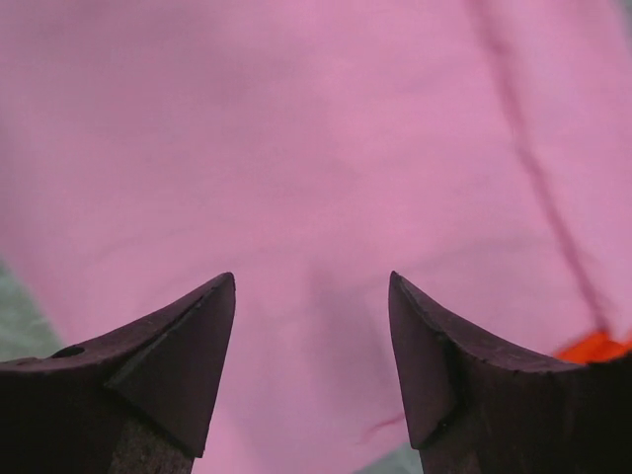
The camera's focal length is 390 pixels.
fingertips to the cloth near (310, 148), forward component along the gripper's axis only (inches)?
4.1 in
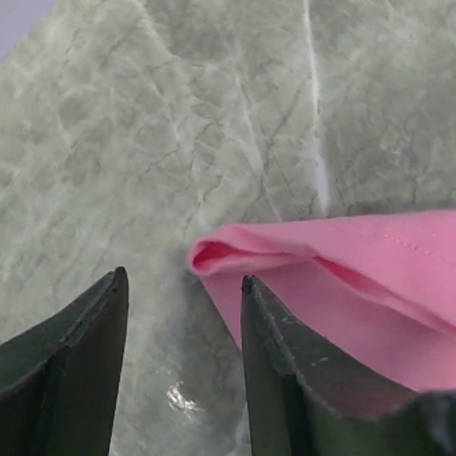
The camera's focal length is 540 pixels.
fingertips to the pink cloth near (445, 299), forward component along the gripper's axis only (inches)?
0.3 in
